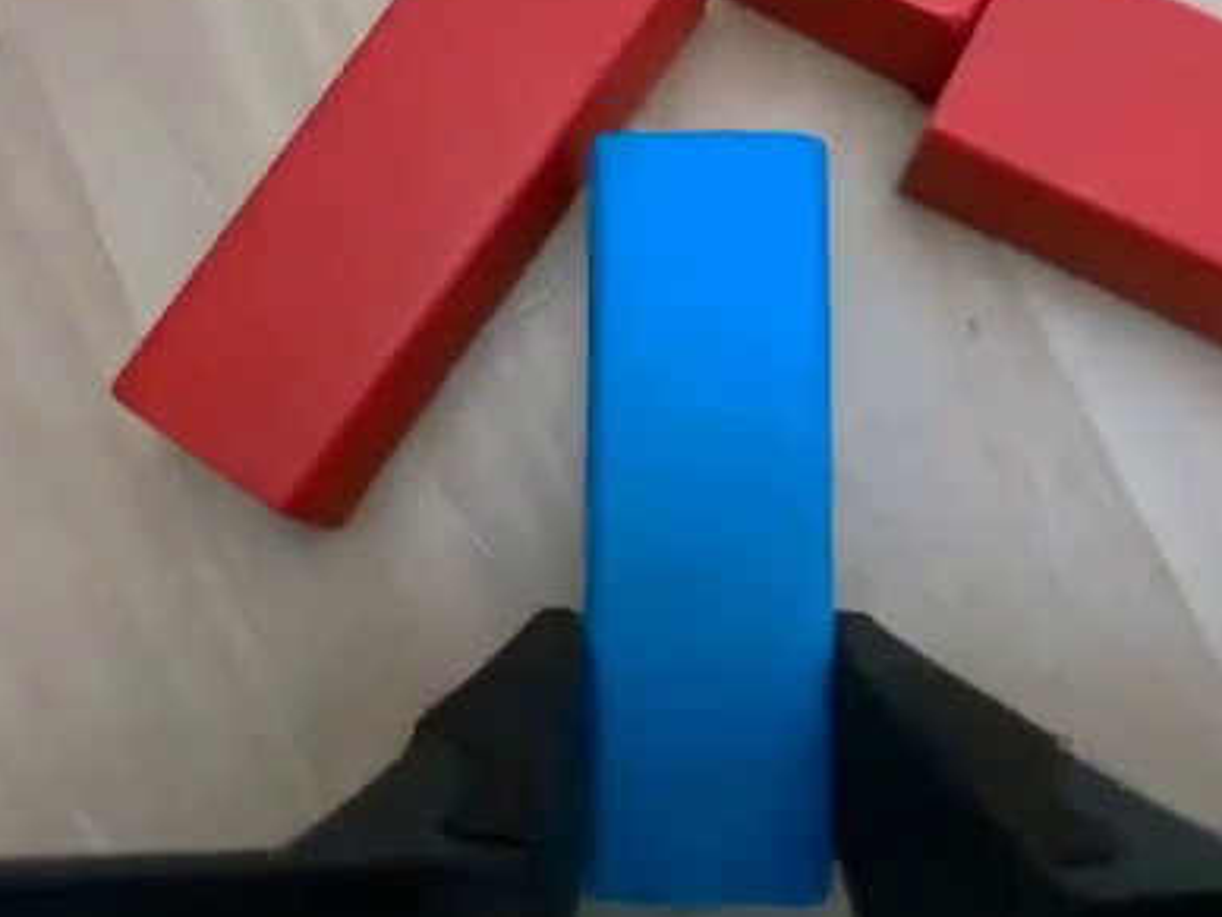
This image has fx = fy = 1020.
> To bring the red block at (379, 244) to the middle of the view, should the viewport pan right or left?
left
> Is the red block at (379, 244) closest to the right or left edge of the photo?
left
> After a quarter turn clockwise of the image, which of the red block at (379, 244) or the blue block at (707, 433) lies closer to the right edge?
the red block
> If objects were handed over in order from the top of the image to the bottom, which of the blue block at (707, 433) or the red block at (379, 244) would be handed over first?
the red block
